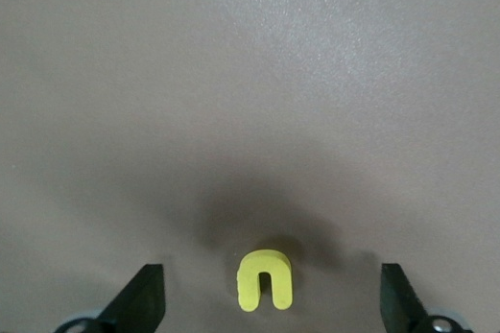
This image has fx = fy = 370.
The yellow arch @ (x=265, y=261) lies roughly 0.3 inches from the fingertips.
